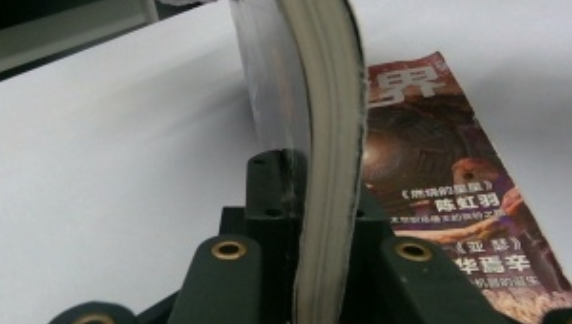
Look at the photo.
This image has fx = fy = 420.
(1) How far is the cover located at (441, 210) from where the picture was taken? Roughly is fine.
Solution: I'd estimate 19 cm.
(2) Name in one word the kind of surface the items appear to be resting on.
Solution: Table
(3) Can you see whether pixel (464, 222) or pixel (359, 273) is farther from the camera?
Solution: Farther: pixel (464, 222)
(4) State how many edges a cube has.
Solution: A cube has twelve edges.
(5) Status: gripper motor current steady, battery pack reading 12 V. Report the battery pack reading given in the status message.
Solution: The battery pack reads 12 V.
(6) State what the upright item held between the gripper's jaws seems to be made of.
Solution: Many sheets of paper
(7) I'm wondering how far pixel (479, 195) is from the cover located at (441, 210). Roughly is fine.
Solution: About 2 cm.
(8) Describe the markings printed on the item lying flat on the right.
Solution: It has pale Chinese characters printed over a reddish-brown and purple illustration.
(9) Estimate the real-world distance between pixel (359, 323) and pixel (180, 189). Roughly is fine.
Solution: Just about 16 cm.
